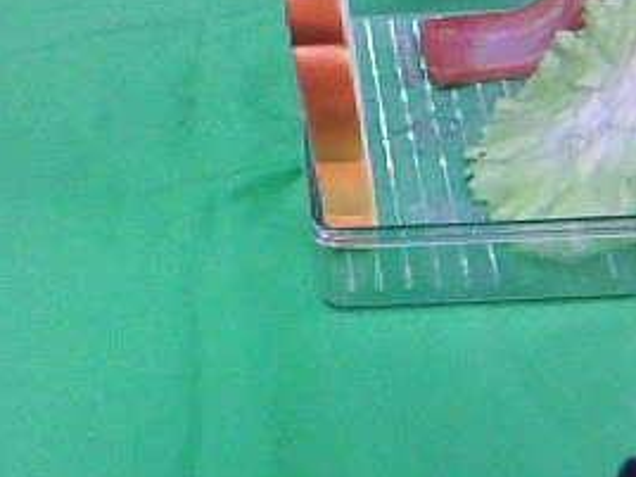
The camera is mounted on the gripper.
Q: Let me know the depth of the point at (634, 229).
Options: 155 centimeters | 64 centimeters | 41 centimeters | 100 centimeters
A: 41 centimeters
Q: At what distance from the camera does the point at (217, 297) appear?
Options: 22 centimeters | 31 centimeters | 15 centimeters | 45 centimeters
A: 45 centimeters
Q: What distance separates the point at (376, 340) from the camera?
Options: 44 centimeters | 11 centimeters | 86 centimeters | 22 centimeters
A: 44 centimeters
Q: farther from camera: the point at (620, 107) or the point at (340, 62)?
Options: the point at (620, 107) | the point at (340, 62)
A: the point at (620, 107)
